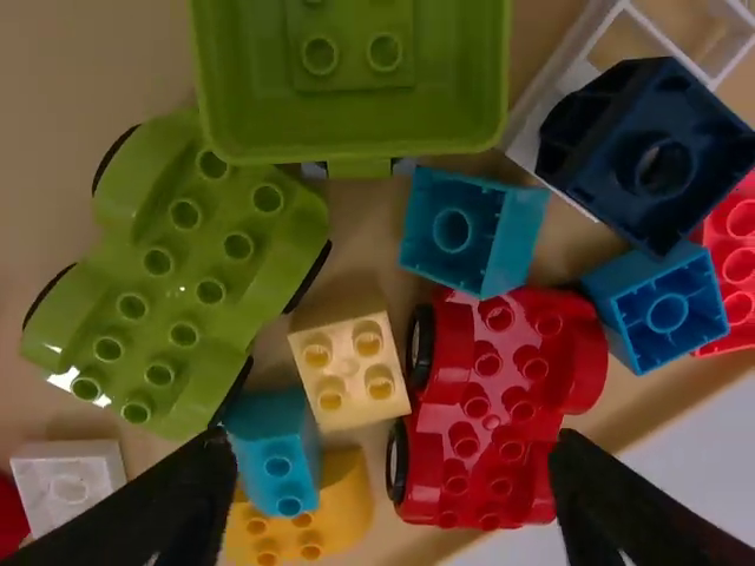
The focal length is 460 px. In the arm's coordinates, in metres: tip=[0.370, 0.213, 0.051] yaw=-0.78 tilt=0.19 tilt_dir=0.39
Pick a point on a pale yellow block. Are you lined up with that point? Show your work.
Pale yellow block: at (352, 394)
Where the gripper would land: (376, 350)
Offset right in the image ≈ -0.008 m
Offset up in the image ≈ -0.016 m
Image right, in the arm's axes = (cos(yaw), sin(yaw)) = (cos(-0.78), sin(-0.78)) = (0.711, -0.703)
Image up, in the arm's axes = (-sin(yaw), cos(yaw)) = (0.703, 0.711)
Move = offset right × image right + offset up × image up = -0.008 × (0.711, -0.703) + (-0.016) × (0.703, 0.711) = (-0.017, -0.006) m
Goal = tip + move = (0.370, 0.213) + (-0.017, -0.006) = (0.353, 0.207) m
Distance to move = √((-0.017)² + (-0.006)²) = 0.018 m
Lined up (within 0.02 m)? 0.018 < 0.02, so yes
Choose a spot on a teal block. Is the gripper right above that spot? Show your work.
Teal block: at (275, 459)
Where the gripper would land: (376, 350)
Offset right in the image ≈ -0.033 m
Offset up in the image ≈ -0.034 m
Image right, in the arm's axes = (cos(yaw), sin(yaw)) = (cos(-0.78), sin(-0.78)) = (0.711, -0.703)
Image up, in the arm's axes = (-sin(yaw), cos(yaw)) = (0.703, 0.711)
Move = offset right × image right + offset up × image up = -0.033 × (0.711, -0.703) + (-0.034) × (0.703, 0.711) = (-0.047, -0.001) m
Goal = tip + move = (0.370, 0.213) + (-0.047, -0.001) = (0.323, 0.212) m
Distance to move = √((-0.047)² + (-0.001)²) = 0.047 m
Lined up (within 0.02 m)? 0.047 ≥ 0.02, so no
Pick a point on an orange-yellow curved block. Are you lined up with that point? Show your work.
Orange-yellow curved block: at (335, 501)
Where the gripper would land: (376, 350)
Offset right in the image ≈ -0.016 m
Offset up in the image ≈ -0.065 m
Image right, in the arm's axes = (cos(yaw), sin(yaw)) = (cos(-0.78), sin(-0.78)) = (0.711, -0.703)
Image up, in the arm's axes = (-sin(yaw), cos(yaw)) = (0.703, 0.711)
Move = offset right × image right + offset up × image up = -0.016 × (0.711, -0.703) + (-0.065) × (0.703, 0.711) = (-0.057, -0.035) m
Goal = tip + move = (0.370, 0.213) + (-0.057, -0.035) = (0.313, 0.178) m
Distance to move = √((-0.057)² + (-0.035)²) = 0.067 m
Lined up (within 0.02 m)? 0.067 ≥ 0.02, so no
